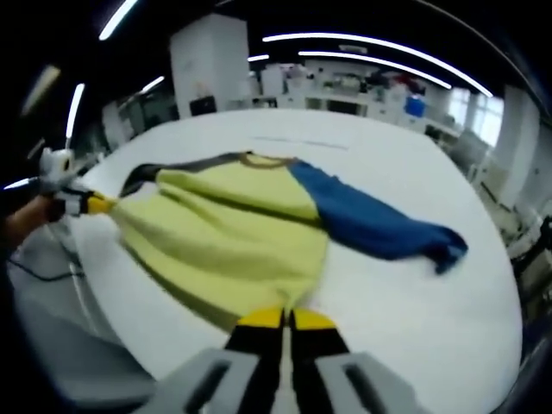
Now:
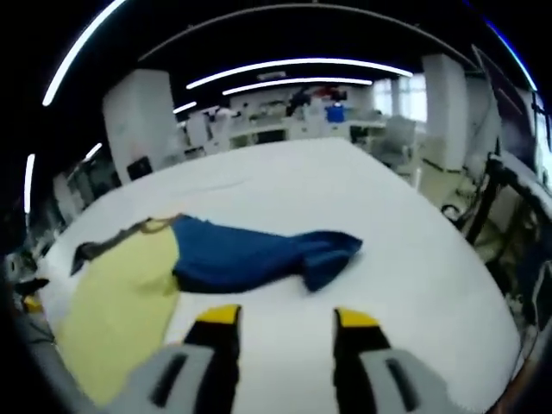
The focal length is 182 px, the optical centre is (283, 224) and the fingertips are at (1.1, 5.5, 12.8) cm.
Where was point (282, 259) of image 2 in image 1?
[421, 240]
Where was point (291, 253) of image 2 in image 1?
[427, 237]
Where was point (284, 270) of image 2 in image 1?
[421, 250]
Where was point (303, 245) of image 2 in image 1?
[434, 234]
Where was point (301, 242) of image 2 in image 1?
[432, 231]
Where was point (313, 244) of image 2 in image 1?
[441, 236]
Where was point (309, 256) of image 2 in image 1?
[449, 248]
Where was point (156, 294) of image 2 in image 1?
[296, 230]
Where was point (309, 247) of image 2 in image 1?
[439, 237]
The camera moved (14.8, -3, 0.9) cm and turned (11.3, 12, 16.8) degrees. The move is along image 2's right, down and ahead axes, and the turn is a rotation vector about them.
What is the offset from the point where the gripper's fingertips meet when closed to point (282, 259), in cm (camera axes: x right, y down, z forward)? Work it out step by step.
Same point in image 1: (421, 240)
Lens distortion: too large to triangulate
Estimated depth: about 20.6 cm
Right of the camera = (x - centre x) * depth / focal length = (282 - 283) * 20.6 / 182 = -0.1 cm
Down from the camera = (y - centre y) * depth / focal length = (259 - 224) * 20.6 / 182 = 4.0 cm
From the fingertips = (right, down, depth) - fingertips = (-0.1, 4.0, 20.6) - (1.1, 5.5, 12.8) = (-1.2, -1.5, 7.8) cm
Between the fingers? no
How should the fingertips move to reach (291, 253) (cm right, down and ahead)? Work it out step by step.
Same point in image 1: (427, 237)
Lens distortion: too large to triangulate
Estimated depth: about 20.9 cm
Right of the camera = (x - centre x) * depth / focal length = (291 - 283) * 20.9 / 182 = 0.9 cm
Down from the camera = (y - centre y) * depth / focal length = (253 - 224) * 20.9 / 182 = 3.3 cm
From the fingertips = (right, down, depth) - fingertips = (0.9, 3.3, 20.9) - (1.1, 5.5, 12.8) = (-0.2, -2.2, 8.1) cm
Between the fingers? no
